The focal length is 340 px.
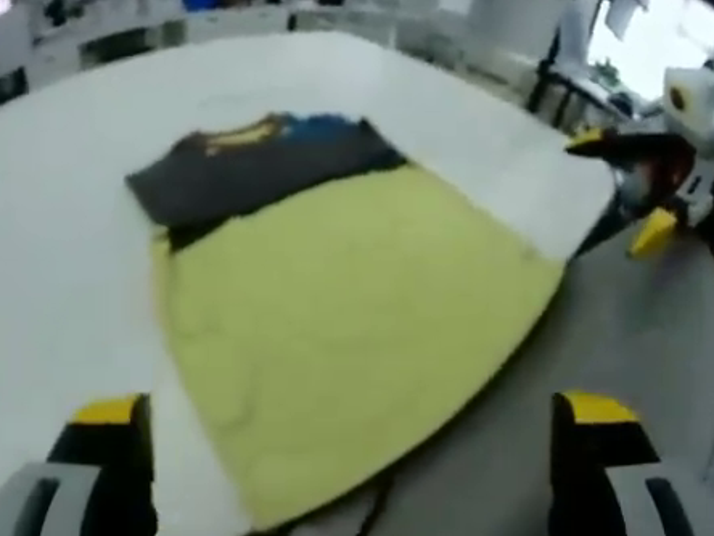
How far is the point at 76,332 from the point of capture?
20.0 cm

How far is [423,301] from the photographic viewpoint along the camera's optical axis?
281mm

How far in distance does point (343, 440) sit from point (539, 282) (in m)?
0.252

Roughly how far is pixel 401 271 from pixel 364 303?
0.051 metres

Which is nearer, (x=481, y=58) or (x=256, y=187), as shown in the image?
(x=256, y=187)

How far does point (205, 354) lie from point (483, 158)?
1.572 feet

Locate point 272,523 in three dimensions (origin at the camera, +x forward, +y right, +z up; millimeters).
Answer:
(149, -46, -145)

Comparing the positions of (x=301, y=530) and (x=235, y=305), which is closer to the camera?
(x=301, y=530)

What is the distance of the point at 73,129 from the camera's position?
408 millimetres

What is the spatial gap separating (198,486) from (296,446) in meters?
0.068

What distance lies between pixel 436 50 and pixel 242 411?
3.807 meters

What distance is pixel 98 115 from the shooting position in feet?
1.478

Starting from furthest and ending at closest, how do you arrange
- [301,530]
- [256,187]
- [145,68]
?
[145,68]
[256,187]
[301,530]

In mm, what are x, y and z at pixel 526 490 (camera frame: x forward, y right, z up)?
(181, 120, -157)

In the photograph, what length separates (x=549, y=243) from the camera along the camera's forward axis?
37.5 centimetres

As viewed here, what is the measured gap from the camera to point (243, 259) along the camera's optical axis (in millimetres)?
279

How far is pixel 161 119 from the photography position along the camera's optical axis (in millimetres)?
448

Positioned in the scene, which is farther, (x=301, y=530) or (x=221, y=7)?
(x=221, y=7)

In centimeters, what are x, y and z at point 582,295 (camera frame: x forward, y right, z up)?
(31.8, 25.0, -3.3)

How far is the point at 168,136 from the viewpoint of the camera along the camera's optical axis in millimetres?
413

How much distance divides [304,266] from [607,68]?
12.083 feet

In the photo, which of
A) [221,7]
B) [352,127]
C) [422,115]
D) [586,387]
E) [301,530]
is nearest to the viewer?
[301,530]

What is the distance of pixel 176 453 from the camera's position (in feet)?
0.549
